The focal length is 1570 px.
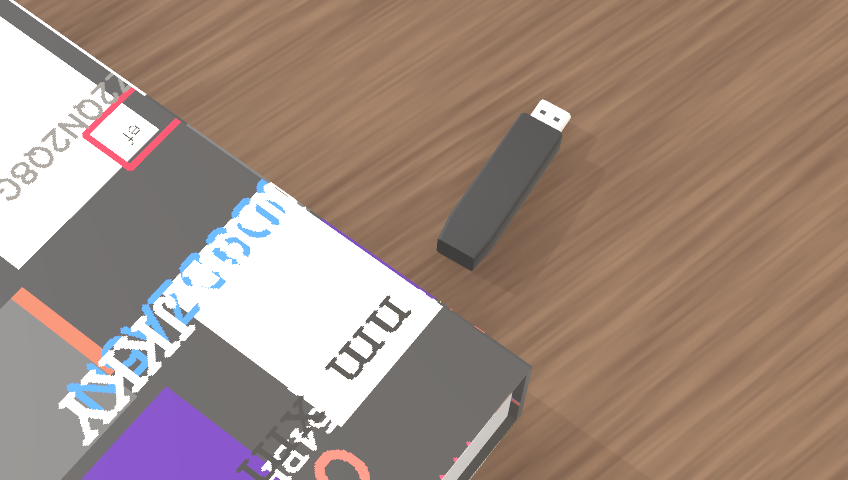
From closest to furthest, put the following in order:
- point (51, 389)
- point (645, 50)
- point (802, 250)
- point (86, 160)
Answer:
point (51, 389)
point (86, 160)
point (802, 250)
point (645, 50)

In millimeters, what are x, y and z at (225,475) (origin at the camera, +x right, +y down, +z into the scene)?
(-38, 45, 299)

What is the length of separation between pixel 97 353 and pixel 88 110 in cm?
5.7

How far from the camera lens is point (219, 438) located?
302 mm

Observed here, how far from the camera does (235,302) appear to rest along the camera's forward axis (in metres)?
0.316

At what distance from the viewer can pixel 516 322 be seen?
34.6 cm

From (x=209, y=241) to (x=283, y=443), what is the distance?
47 mm

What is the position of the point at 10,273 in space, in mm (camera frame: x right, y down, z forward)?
(-84, 7, 317)

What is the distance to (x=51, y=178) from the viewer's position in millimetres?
327

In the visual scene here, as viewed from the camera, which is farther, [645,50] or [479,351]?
[645,50]

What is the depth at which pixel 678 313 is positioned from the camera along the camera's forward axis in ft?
1.142

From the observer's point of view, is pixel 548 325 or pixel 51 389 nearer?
pixel 51 389

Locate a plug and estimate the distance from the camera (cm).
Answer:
(502, 185), 35.3 cm

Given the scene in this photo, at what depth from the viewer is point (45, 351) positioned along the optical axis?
1.015ft

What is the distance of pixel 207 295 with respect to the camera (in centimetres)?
31.6

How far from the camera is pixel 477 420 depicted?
1.003ft

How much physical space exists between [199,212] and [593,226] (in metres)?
0.091

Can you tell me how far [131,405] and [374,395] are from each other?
0.047 m
